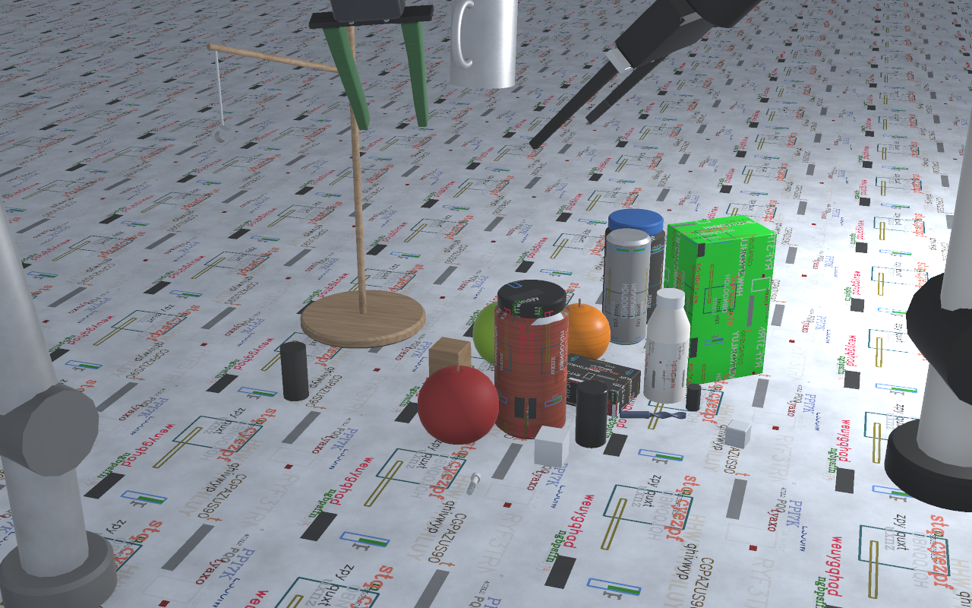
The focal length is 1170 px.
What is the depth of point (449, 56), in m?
3.037
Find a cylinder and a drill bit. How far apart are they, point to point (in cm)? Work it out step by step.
Cylinder: at (591, 413), depth ≈ 118.0 cm
Drill bit: at (649, 415), depth ≈ 125.0 cm
Offset across the image ≈ 6.8 cm
Depth offset = 125.0 − 118.0 = 7.0 cm
Total distance = √(offset across the image² + depth offset²) = √(6.8² + 7.0²) = 9.8 cm
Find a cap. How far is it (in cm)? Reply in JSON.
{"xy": [693, 397], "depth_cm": 126.1}
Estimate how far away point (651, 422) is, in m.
1.247
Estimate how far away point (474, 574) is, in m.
1.001
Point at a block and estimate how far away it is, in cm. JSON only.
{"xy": [737, 434], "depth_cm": 119.1}
